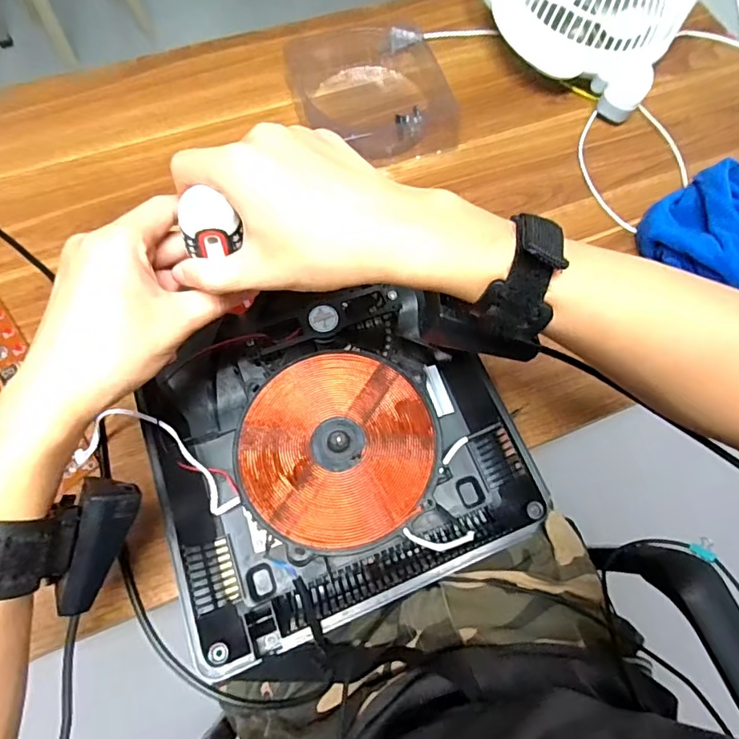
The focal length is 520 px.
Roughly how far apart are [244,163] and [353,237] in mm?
64

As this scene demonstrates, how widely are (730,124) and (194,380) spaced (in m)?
0.706

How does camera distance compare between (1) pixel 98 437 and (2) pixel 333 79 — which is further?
(2) pixel 333 79

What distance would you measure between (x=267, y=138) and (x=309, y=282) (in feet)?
0.245

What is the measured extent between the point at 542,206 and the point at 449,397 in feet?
0.887

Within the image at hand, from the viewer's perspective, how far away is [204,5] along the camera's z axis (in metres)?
2.103

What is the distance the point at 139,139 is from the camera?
0.599 metres

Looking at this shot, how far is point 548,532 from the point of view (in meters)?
0.599

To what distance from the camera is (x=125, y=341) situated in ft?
0.913

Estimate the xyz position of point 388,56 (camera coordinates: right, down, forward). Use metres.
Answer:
(0.024, -0.393, 0.633)

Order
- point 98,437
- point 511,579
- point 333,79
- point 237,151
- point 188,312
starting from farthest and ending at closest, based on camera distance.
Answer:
point 333,79, point 511,579, point 98,437, point 188,312, point 237,151

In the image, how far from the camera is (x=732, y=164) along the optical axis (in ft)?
1.729

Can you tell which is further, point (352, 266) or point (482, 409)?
point (482, 409)

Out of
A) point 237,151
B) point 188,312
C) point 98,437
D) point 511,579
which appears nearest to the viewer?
point 237,151

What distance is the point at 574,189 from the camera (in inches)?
22.76

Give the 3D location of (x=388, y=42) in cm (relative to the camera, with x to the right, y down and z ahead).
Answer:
(2.5, -41.9, 64.4)

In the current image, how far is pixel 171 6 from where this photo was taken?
2094 mm

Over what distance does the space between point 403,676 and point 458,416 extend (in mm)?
266

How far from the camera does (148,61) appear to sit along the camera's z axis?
2.042ft

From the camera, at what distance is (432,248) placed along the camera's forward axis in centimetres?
25.2

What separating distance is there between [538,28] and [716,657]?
0.690 metres

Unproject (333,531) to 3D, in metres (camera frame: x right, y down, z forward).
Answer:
(-0.026, 0.119, 0.393)
